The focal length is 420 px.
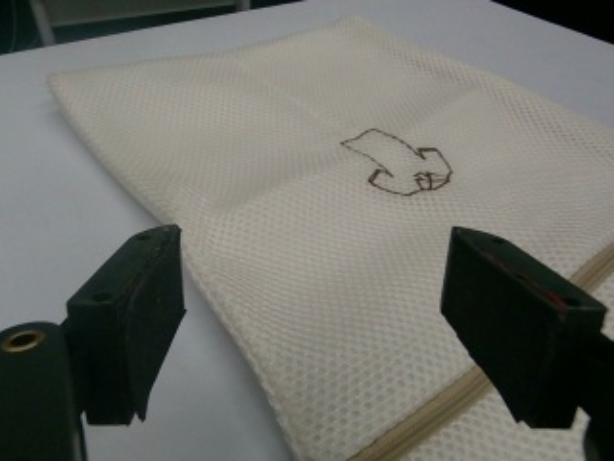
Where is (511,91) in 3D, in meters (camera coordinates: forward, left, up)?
(0.344, -0.162, 0.111)

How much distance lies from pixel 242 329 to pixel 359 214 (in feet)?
0.312

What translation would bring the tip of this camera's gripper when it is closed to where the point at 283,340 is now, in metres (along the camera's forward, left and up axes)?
(0.061, 0.011, -0.039)

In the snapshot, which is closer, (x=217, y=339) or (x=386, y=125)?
(x=217, y=339)

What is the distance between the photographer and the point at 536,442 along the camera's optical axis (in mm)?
155

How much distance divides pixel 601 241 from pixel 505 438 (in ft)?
0.440

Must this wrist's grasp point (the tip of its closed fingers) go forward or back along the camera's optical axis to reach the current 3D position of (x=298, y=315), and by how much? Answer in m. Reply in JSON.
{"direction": "forward", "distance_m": 0.070}

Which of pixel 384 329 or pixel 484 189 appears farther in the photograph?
pixel 484 189

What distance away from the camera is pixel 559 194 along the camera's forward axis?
259mm

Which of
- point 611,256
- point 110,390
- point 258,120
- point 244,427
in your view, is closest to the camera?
point 110,390

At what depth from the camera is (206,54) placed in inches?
13.52

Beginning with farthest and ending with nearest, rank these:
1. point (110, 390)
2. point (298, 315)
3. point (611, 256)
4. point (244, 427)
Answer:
point (611, 256) → point (298, 315) → point (244, 427) → point (110, 390)

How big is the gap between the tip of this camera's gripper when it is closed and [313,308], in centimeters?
7.9

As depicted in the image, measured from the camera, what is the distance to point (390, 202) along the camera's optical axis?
0.242 metres

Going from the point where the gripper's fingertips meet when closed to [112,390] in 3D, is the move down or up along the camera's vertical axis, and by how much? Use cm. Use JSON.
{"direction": "down", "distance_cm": 1.9}

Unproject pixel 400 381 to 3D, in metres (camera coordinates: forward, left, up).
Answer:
(0.168, -0.037, -0.060)

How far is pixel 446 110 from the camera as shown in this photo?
1.034 ft

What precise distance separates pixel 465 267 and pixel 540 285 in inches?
0.71

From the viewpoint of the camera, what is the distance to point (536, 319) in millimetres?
73

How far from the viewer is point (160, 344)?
0.079 m

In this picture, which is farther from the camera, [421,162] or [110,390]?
[421,162]

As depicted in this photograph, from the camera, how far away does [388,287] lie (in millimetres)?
201

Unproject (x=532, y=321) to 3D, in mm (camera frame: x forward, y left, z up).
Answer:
(74, -38, -16)

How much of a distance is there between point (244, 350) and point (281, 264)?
0.050m

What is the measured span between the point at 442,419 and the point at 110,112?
0.263 meters

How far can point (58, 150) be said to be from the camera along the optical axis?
0.244 metres

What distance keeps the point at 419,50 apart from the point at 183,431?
361 mm
